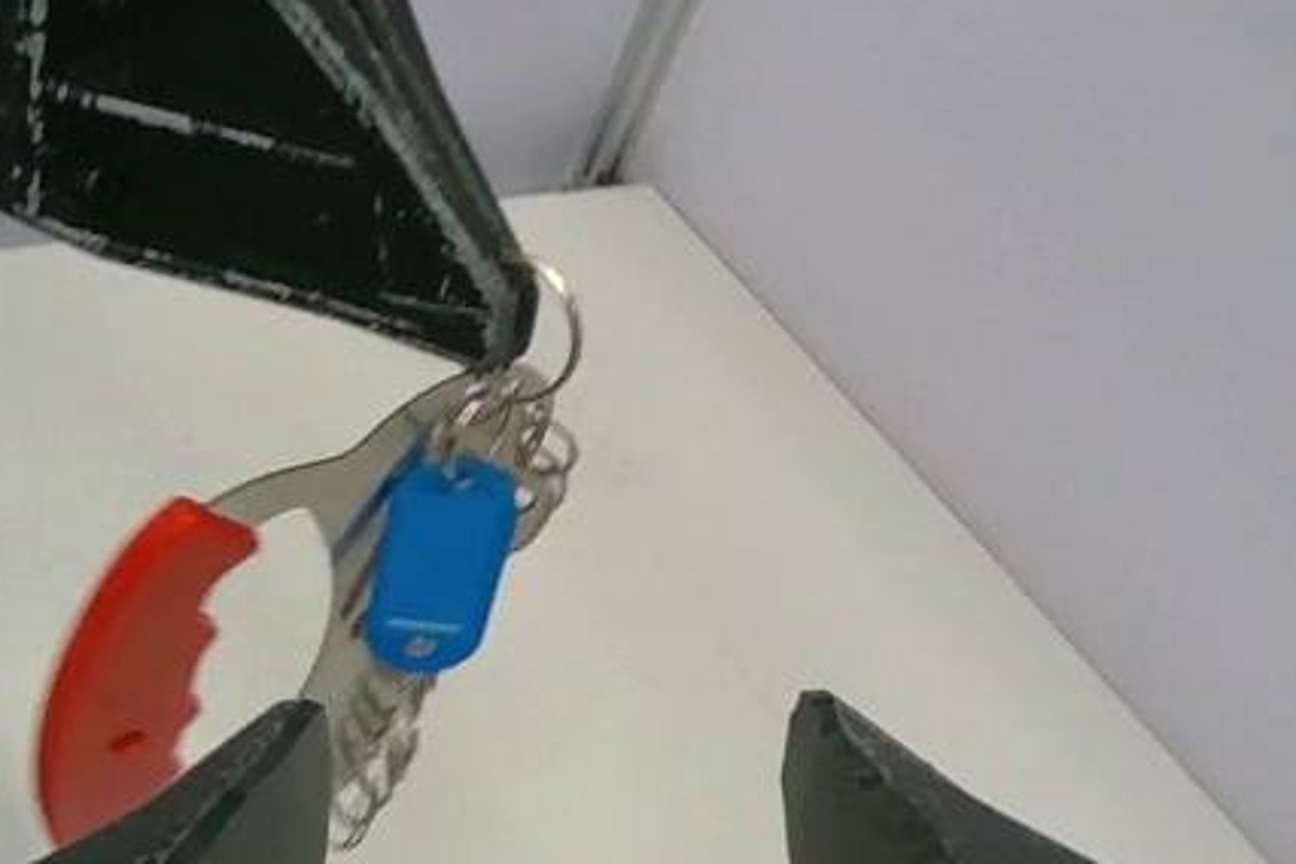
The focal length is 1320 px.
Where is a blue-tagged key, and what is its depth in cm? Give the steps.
Location: (451, 509)
Edge pixels: (377, 552), (499, 577)
Apparent size = sqrt((499 - 377)^2 + (577 - 552)^2) = 125 px
Physical size: about 2.0 cm
Distance from the camera = focal length * physical size / apparent size = 1320 * 2.0 / 125 = 21.1 cm
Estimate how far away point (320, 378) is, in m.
0.787
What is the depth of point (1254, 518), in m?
0.752
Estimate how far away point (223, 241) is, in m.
0.211
